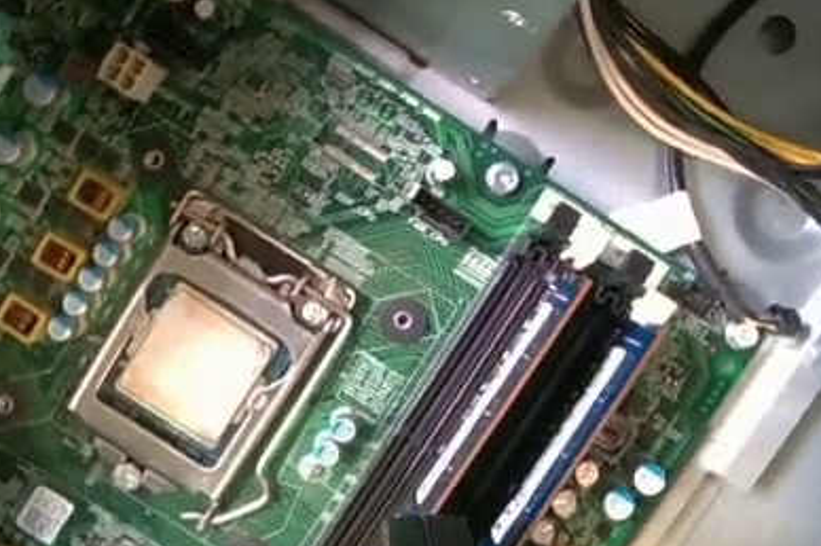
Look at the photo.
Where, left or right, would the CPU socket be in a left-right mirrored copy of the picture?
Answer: right
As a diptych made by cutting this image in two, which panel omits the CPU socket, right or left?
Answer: right
